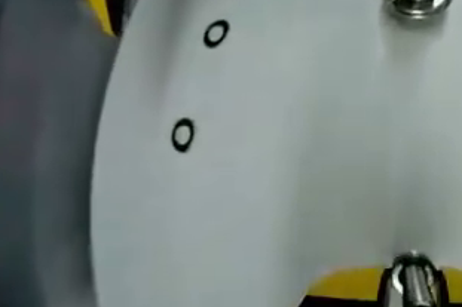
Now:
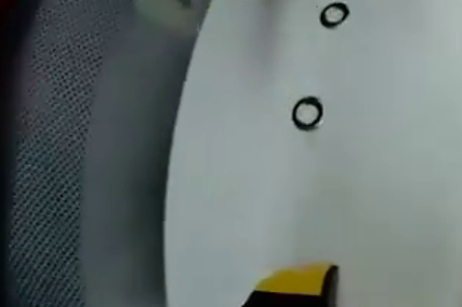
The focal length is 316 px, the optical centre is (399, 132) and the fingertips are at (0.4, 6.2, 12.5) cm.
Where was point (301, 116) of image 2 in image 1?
[178, 138]
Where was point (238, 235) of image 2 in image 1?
[137, 245]
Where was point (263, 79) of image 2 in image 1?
[156, 101]
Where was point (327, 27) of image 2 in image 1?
[209, 46]
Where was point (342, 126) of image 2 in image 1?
[216, 147]
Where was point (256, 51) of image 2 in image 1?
[154, 72]
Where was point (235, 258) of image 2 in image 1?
[136, 265]
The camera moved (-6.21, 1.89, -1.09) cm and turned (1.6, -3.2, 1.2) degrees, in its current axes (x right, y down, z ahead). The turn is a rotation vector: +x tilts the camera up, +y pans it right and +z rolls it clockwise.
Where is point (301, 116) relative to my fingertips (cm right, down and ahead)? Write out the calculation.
Same point in image 1: (178, 138)
Lens distortion: too large to triangulate
Depth ≈ 16.3 cm
Right of the camera ≈ -5.2 cm
Down from the camera ≈ -0.9 cm
From the fingertips = (right, down, depth) − fingertips = (-5.2, -0.9, 16.3) − (0.4, 6.2, 12.5) = (-5.6, -7.1, 3.8) cm
Is that point where the fingertips would close? no
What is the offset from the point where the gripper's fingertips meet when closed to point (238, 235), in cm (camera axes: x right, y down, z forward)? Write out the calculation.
Same point in image 1: (137, 245)
Lens distortion: too large to triangulate
Depth ≈ 14.8 cm
Right of the camera ≈ -8.7 cm
Down from the camera ≈ 5.5 cm
From the fingertips = (right, down, depth) − fingertips = (-8.7, 5.5, 14.8) − (0.4, 6.2, 12.5) = (-9.1, -0.7, 2.3) cm
Is that point where the fingertips would close? no
